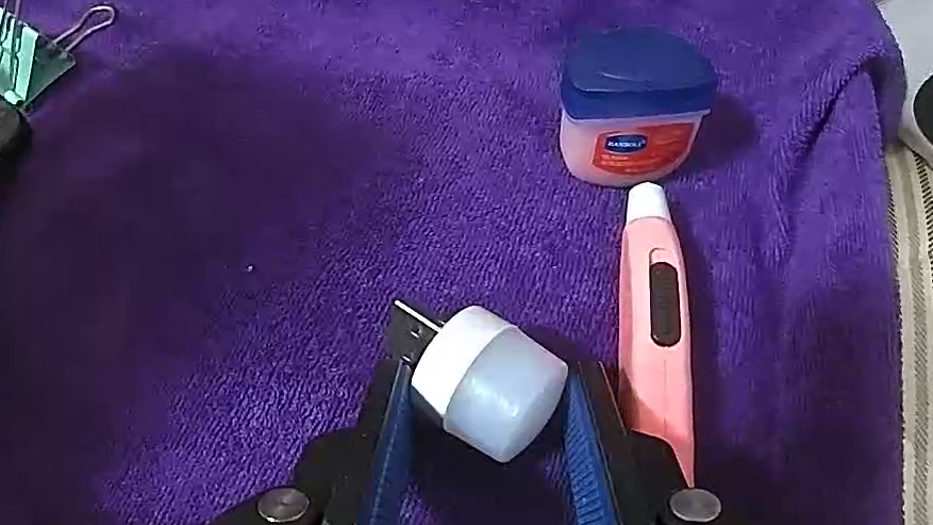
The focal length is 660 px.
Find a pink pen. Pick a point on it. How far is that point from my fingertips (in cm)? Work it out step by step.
Where the fingertips would meet: at (495, 395), depth ≈ 12.9 cm
Pink pen: at (655, 386), depth ≈ 11.5 cm
Forward = object depth − fingertip depth = 11.5 − 12.9 = -1.4 cm
Right of the fingertips ≈ 3.0 cm
Down from the fingertips ≈ -0.5 cm
Straight-line distance = √(forward² + right² + down²) = √((-1.4)² + 3.0² + (-0.5)²) = 3.3 cm
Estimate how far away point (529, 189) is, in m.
0.161
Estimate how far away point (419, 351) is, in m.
0.123
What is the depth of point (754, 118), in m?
0.171
